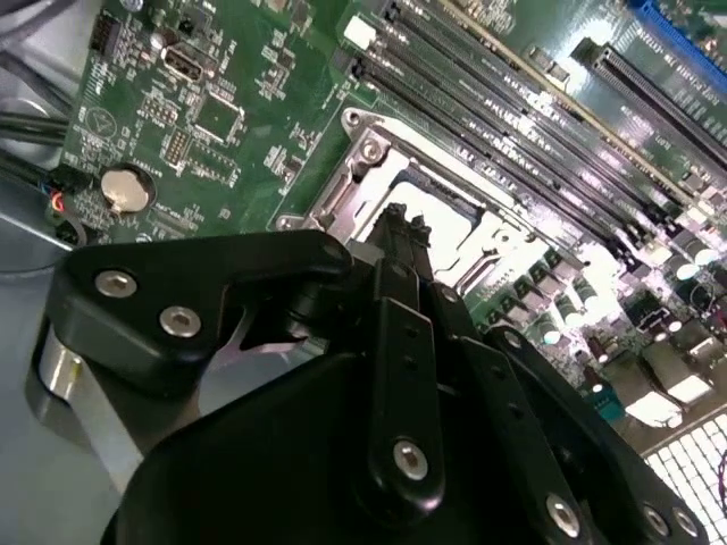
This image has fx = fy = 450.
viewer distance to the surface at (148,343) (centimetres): 6.6
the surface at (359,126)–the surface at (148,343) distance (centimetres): 13.3
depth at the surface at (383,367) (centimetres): 7.8
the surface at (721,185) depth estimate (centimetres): 18.4
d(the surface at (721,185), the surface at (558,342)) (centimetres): 9.9
